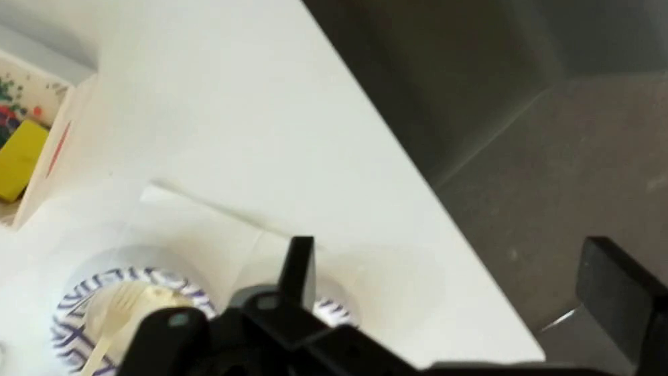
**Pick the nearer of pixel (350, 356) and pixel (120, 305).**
pixel (350, 356)

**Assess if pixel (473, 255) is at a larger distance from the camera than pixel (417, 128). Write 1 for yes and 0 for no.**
0

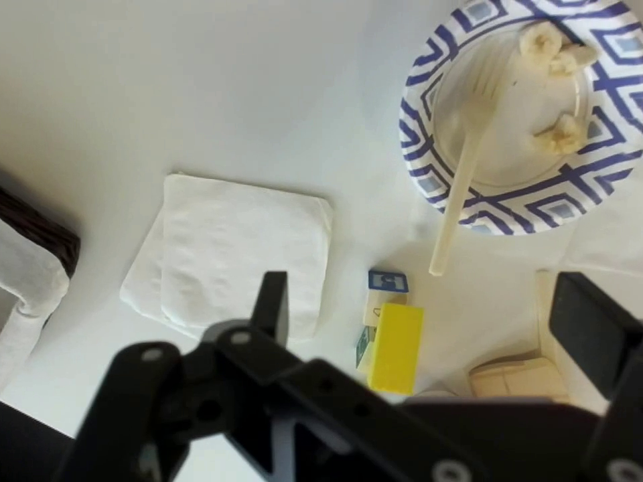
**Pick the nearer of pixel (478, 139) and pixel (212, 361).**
pixel (212, 361)

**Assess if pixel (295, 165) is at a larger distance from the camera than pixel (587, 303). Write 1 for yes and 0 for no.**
1

